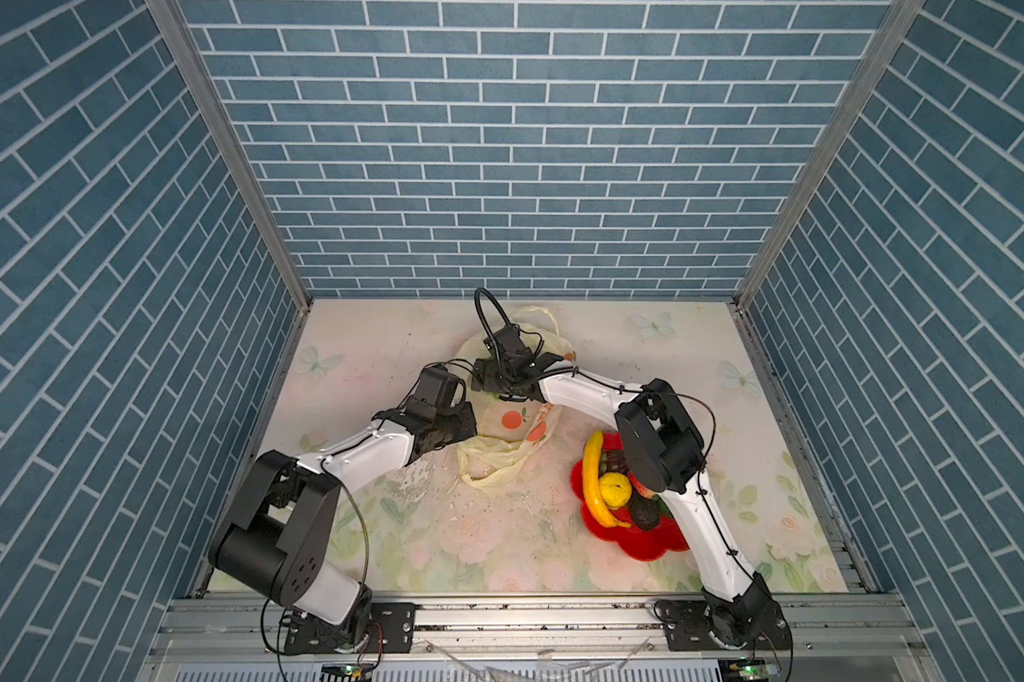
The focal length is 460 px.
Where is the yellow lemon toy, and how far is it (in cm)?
(616, 489), 84.4 cm
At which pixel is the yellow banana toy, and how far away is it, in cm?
(591, 457), 87.2 cm
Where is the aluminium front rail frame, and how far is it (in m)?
(464, 655), 0.732 m
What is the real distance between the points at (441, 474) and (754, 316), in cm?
91.7
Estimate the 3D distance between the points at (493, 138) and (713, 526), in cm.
78.9
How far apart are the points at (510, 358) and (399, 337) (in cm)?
43.4
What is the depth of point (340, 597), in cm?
61.3
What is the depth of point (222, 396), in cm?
91.8
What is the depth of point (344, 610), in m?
0.62
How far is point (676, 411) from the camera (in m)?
0.63
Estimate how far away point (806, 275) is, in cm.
102.0
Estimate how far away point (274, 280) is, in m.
1.14
